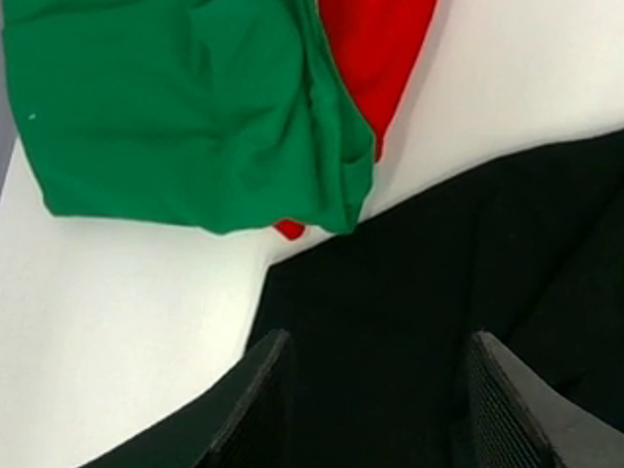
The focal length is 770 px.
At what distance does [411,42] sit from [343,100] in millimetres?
52

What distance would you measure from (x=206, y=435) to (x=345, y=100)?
14.19 inches

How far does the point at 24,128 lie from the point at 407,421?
0.294 m

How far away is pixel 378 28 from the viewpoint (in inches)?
17.12

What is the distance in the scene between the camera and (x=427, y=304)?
0.451 metres

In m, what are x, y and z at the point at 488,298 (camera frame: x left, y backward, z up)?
(-0.102, -0.436, -0.037)

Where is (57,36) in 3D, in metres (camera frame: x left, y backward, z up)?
(0.145, -0.461, 0.113)

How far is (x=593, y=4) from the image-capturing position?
43.2 cm

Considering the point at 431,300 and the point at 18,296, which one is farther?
the point at 18,296

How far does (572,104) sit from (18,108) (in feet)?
1.090

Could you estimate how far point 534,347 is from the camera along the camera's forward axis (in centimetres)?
42.2

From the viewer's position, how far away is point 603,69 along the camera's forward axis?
1.408 feet

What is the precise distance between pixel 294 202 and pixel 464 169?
4.09 inches

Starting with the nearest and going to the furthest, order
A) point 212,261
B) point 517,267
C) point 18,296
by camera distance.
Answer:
1. point 517,267
2. point 212,261
3. point 18,296

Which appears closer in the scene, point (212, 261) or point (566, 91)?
point (566, 91)

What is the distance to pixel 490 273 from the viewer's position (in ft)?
1.431

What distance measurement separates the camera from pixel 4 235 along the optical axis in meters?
0.548

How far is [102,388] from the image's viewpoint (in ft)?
1.714

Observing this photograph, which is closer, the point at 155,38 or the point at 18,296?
the point at 155,38

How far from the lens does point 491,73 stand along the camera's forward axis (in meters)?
0.449

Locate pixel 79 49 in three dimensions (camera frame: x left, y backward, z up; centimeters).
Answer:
(13.2, -46.0, 10.5)

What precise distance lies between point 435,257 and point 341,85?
0.372 feet

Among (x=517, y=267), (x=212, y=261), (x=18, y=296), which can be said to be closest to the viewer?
(x=517, y=267)
